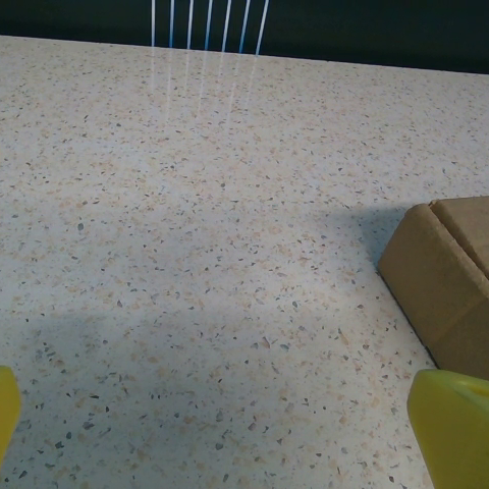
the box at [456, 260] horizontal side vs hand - right
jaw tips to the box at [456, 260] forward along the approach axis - 8.5 centimetres
